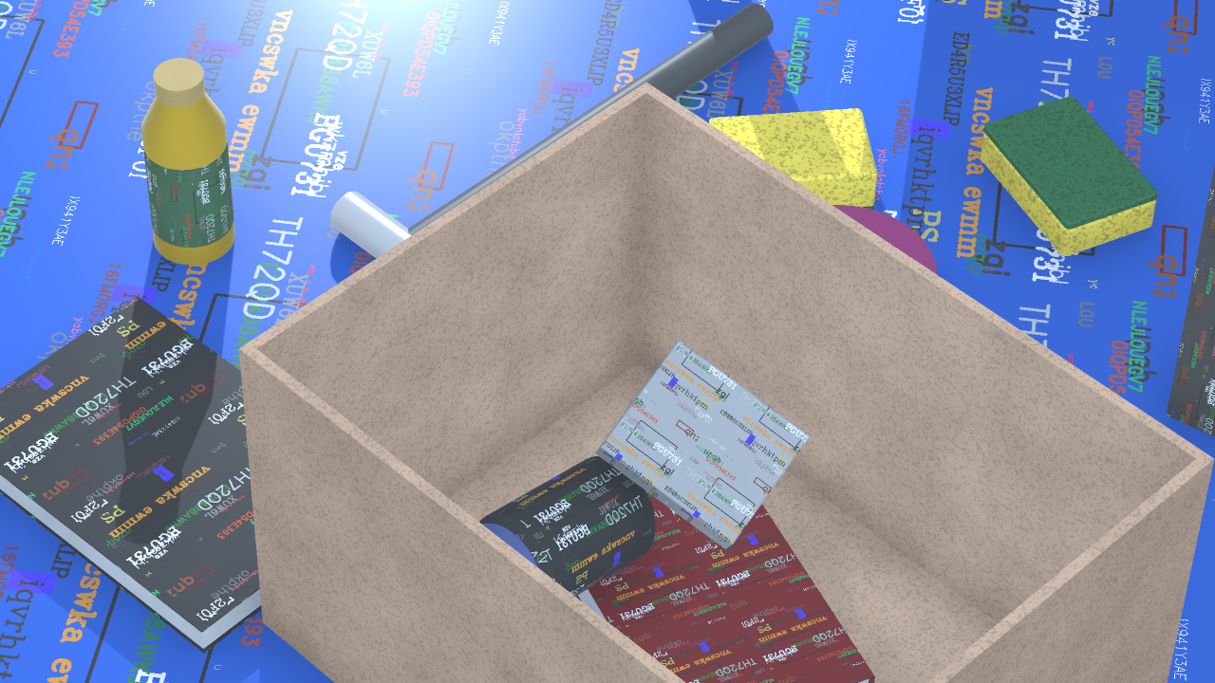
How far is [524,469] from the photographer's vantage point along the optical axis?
1993 mm

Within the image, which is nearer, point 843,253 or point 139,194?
point 843,253

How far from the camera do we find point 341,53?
88.79 inches

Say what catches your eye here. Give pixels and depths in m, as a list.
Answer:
- box (702, 445): 1.857 m
- jar (579, 525): 1.842 m

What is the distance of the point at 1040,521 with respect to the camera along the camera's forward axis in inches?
72.28

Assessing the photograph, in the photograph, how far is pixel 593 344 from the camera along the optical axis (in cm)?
200.4

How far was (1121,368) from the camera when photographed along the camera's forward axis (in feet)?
6.76

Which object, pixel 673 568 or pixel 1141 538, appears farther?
pixel 673 568

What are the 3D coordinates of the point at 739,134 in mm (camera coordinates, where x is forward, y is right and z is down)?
(2152, 84, -131)

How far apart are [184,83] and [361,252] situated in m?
0.17

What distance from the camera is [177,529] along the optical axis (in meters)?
1.93

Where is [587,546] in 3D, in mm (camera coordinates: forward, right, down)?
(1841, -11, 111)

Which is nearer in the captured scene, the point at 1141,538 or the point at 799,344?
the point at 1141,538

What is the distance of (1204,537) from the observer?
1967 millimetres

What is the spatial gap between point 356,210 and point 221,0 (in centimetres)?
25.5

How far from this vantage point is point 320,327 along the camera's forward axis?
1787mm

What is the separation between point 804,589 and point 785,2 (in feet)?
1.79

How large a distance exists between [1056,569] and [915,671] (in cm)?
10.3
